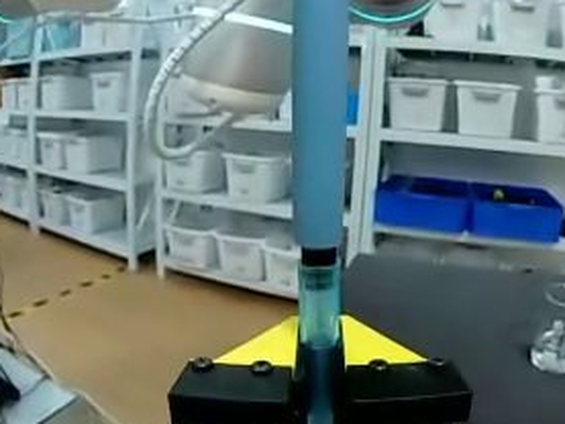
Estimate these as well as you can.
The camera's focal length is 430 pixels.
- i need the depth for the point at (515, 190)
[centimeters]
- About 203.9 cm.
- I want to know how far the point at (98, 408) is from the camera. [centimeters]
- About 129.8 cm.
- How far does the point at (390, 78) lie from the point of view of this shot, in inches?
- About 71.3 in.
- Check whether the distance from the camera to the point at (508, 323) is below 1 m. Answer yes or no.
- Yes.
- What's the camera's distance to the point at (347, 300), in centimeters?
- About 57.6 cm.
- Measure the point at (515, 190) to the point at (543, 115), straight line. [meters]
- About 0.598 m.
